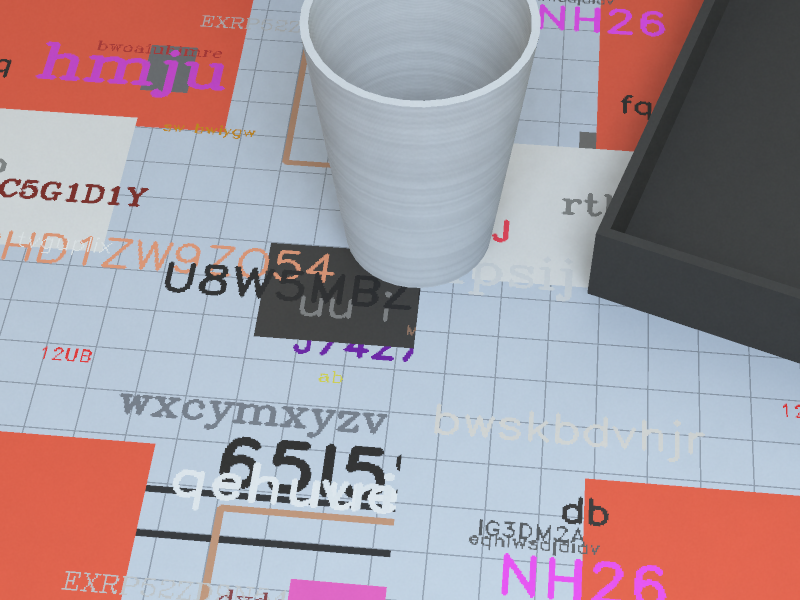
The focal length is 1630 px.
Q1. How far is the cup at (413, 150) from where the picture was taken, in centimetres?
A1. The distance from the camera to the cup at (413, 150) is 56.1 cm.

Q2. Please verify whether the lens is less than 80 cm from the spot at (484, 181). (yes/no)
A2. yes

Q3. So how far away from us is the spot at (488, 225) in this picture, in centimetres?
A3. The spot at (488, 225) appears at a camera distance of 62.8 cm.

Q4. Where along the depth axis is the spot at (655, 245), counting from the camera, in centimetres?
A4. The distance between the lens and the spot at (655, 245) is 60.4 cm.

